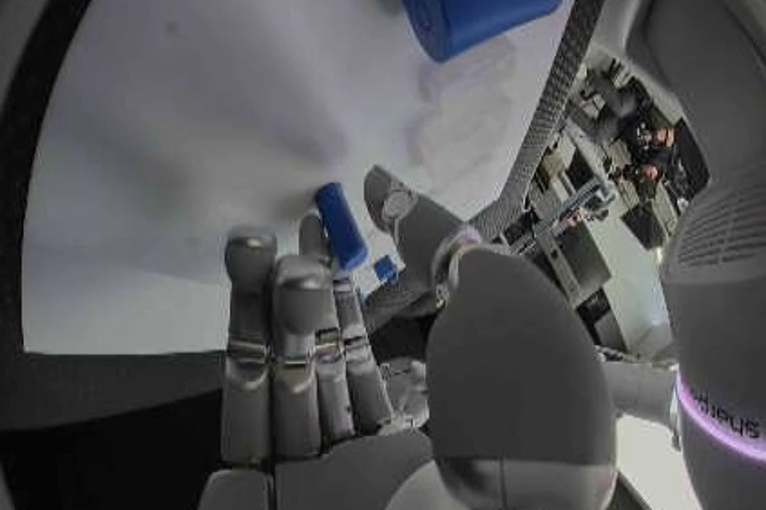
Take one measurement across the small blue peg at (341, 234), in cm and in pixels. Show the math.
True size: about 4.1 cm
Opposite edges: (321, 187), (356, 268)
Size in the image = sqrt((356 - 321)^2 + (268 - 187)^2) = 88 px
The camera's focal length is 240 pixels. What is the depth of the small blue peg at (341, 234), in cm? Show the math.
Depth = focal length * true size / size in the image = 240 * 4.1 / 88 = 11.2 cm
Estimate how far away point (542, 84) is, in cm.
16.1
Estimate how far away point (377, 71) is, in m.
0.093
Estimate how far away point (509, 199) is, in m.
0.430
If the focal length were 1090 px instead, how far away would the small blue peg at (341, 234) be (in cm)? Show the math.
Depth = focal length * true size / size in the image = 1090 * 4.1 / 88 = 50.8 cm
